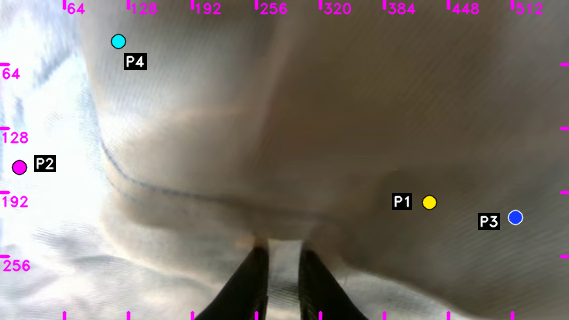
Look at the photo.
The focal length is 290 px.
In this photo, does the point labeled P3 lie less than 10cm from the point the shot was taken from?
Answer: yep
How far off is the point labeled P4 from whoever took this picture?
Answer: Roughly 7.9cm from the viewpoint.
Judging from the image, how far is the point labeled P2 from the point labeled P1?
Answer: Roughly 14.0cm in a straight line.
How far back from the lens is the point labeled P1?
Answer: The camera is 7.9cm from the point labeled P1.
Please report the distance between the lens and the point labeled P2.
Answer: It's roughly 10.4cm from the lens.
